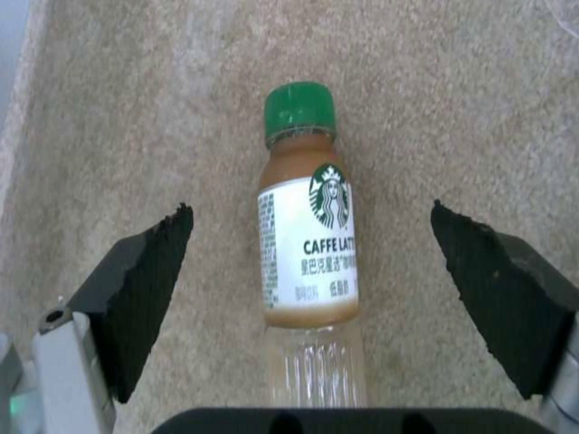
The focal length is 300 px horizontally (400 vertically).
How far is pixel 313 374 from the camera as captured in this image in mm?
139

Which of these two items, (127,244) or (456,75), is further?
(456,75)

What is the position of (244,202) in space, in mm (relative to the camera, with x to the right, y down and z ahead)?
(-31, -7, 205)

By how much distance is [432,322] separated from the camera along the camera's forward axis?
155 millimetres

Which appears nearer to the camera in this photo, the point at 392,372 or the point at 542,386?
the point at 542,386

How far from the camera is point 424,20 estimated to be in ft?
0.533

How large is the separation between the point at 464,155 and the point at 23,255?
16.26 inches

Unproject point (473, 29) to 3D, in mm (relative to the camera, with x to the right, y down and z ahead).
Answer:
(96, -73, 152)

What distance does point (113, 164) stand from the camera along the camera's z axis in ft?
0.855

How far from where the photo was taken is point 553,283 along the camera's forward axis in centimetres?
7.5

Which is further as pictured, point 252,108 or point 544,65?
point 252,108

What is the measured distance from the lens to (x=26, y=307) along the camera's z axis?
0.306 meters

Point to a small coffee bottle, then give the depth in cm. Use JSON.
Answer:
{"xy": [307, 240], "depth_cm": 13.7}

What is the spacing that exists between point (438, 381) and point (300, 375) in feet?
0.244

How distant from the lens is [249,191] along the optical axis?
20.3cm

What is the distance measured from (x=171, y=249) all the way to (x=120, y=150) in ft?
0.630

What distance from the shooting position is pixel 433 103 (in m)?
0.159

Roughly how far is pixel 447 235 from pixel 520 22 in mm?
100
